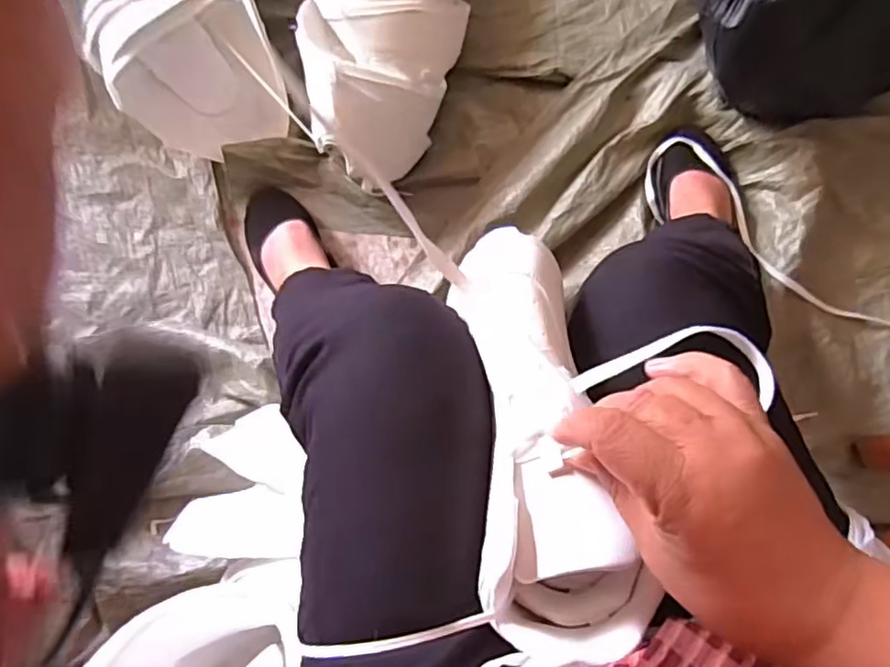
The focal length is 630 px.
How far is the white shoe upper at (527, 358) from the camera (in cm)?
35.6
